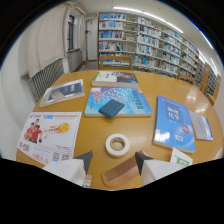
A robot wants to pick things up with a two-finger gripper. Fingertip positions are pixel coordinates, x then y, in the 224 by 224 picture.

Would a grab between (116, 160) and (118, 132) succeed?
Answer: Yes

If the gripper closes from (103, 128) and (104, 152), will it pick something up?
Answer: No

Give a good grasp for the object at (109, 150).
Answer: [[102, 142], [132, 148]]

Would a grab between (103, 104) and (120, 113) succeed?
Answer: Yes

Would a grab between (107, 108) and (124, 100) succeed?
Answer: No

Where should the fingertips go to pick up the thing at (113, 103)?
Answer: [[102, 104], [121, 114]]

